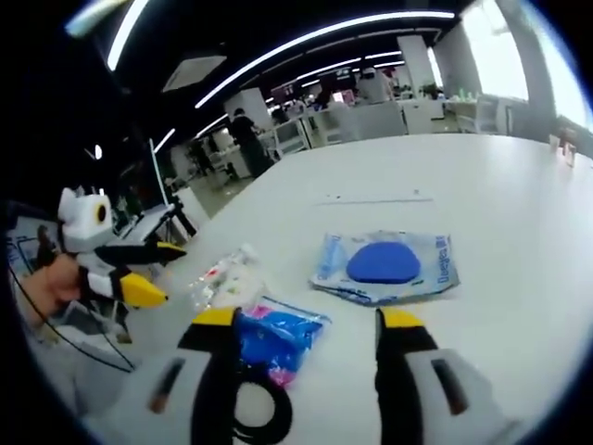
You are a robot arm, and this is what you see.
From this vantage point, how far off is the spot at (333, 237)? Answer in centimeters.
About 33.7 cm from the camera.
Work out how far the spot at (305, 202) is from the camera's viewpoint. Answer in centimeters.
I'd estimate 54.1 cm.
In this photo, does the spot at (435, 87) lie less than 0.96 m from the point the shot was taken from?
nope
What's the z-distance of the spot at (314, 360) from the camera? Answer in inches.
I'd estimate 7.8 in.
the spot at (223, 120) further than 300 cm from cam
yep
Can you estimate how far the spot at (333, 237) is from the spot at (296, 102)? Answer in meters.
It's about 3.569 m.
